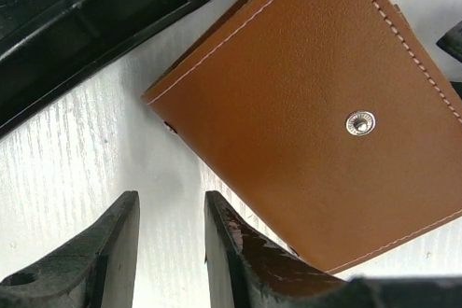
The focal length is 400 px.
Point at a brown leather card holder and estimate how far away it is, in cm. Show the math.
Location: (305, 97)
Opposite edges: (240, 196), (425, 51)
Span in pixels = sqrt((425 - 240)^2 + (196 - 51)^2) = 235 px
Physical span: about 7.2 cm
Depth = focal length * physical span / span in pixels = 400 * 7.2 / 235 = 12.3 cm
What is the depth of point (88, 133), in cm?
16.0
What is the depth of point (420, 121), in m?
0.121
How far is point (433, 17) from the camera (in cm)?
15.6
